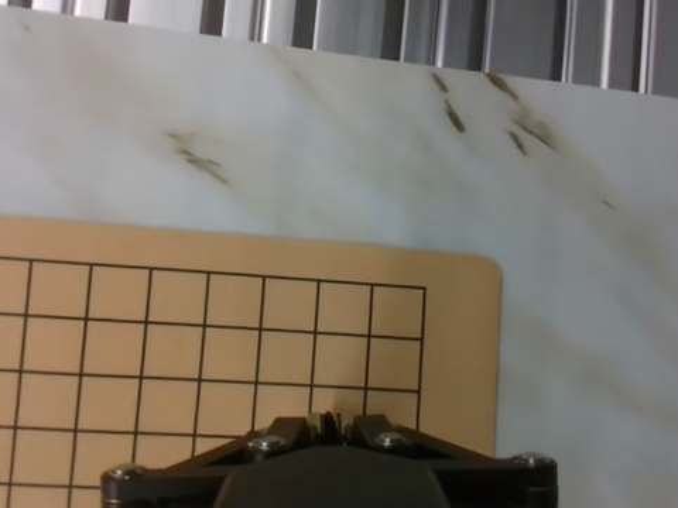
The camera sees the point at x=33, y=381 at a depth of 262 millimeters.
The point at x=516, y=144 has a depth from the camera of 293 millimeters.
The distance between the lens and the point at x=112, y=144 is 271 millimeters.
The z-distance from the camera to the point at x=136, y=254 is 270 millimeters.
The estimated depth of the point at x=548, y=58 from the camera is 298 millimeters.
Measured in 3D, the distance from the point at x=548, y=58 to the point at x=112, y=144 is 201 millimeters.
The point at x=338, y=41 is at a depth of 287 millimeters.
